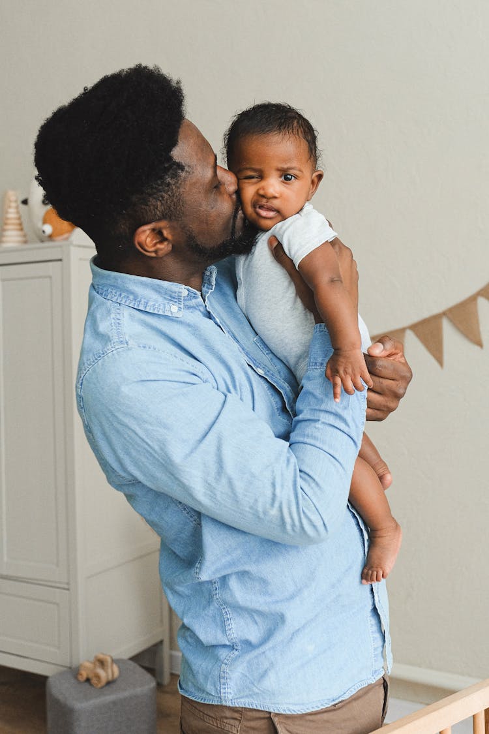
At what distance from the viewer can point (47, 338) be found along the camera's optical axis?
7.97ft

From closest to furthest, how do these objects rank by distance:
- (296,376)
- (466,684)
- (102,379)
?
(102,379) < (296,376) < (466,684)

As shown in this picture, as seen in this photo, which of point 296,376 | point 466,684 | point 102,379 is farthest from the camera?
point 466,684

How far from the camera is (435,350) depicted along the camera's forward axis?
2238 mm

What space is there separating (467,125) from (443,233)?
32cm

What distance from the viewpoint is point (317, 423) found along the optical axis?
0.84 metres

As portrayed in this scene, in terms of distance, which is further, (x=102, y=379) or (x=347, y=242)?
(x=347, y=242)

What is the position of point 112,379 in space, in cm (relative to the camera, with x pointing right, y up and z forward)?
(-14, -1, 81)

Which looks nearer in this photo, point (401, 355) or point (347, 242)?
point (401, 355)

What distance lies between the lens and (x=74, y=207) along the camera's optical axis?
854 mm

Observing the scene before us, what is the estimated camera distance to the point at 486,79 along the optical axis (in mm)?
2127

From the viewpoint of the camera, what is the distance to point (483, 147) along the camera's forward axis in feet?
7.03

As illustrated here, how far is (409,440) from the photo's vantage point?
230 centimetres

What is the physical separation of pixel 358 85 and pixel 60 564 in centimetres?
180

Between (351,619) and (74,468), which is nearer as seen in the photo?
(351,619)

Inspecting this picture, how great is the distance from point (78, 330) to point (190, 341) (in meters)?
1.56

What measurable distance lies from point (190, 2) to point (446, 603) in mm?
2200

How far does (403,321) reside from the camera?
7.49 ft

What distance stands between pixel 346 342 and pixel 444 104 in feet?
5.14

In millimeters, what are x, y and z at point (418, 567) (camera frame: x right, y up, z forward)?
(539, -623, 2303)

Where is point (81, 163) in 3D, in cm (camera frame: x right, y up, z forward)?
(-18, 22, 81)

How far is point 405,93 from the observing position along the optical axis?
2.24 metres

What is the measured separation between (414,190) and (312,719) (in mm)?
1713
